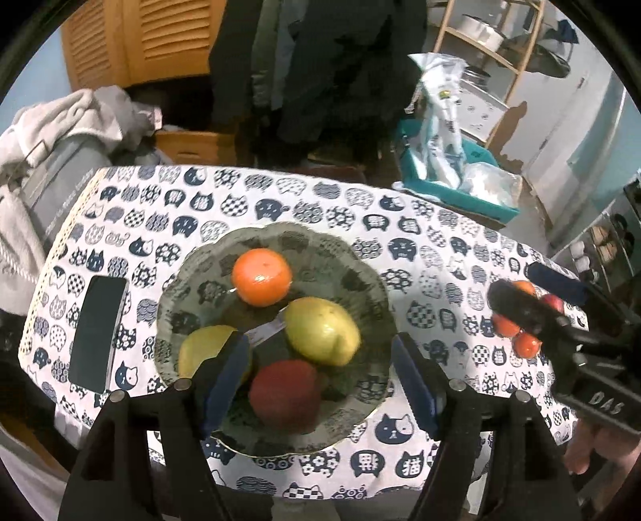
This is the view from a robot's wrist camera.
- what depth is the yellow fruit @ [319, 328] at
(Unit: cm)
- around 21.1 centimetres
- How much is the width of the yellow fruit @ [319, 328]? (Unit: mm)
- around 77 millimetres
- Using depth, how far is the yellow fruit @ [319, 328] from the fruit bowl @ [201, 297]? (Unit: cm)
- around 15.9 centimetres
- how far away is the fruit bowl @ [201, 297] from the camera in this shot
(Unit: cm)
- around 27.5 centimetres
